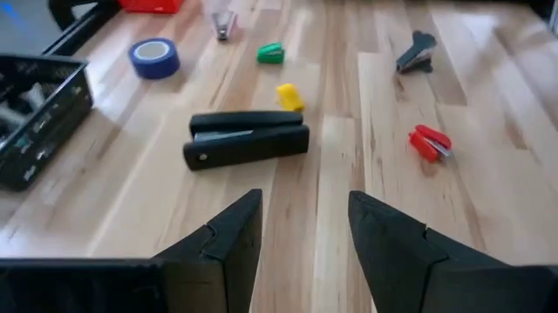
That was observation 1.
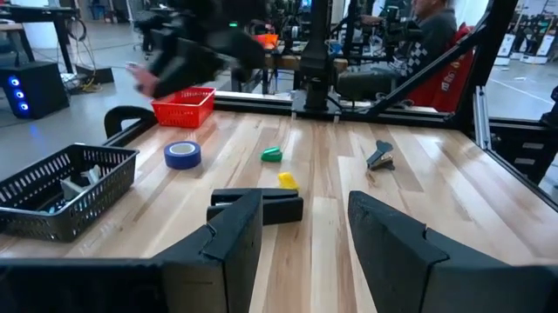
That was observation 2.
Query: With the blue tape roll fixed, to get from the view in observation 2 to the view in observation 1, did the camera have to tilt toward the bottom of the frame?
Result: Yes
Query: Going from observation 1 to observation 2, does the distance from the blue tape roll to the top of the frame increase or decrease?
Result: Increase
